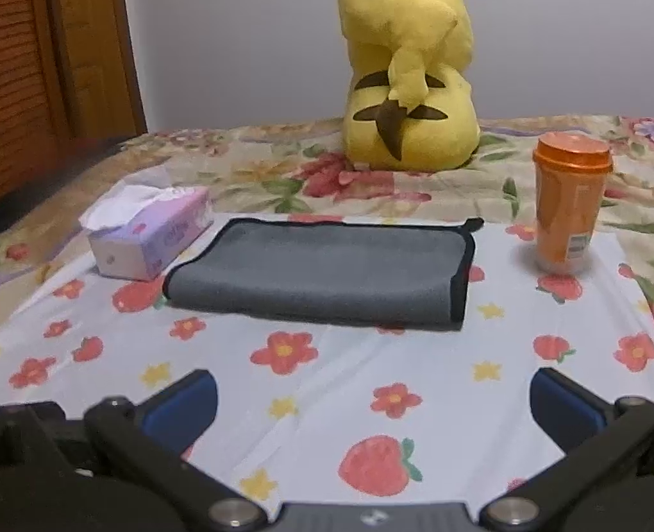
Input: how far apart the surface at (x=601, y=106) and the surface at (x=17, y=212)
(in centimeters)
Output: 185.6 centimeters
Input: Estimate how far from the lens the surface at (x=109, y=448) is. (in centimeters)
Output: 7.5 centimeters
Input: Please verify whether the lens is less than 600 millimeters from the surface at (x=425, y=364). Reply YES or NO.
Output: YES
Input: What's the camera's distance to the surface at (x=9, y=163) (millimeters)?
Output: 840 millimeters
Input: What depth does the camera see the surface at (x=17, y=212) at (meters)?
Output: 0.757 meters
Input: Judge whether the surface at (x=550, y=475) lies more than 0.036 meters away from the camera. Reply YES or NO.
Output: YES
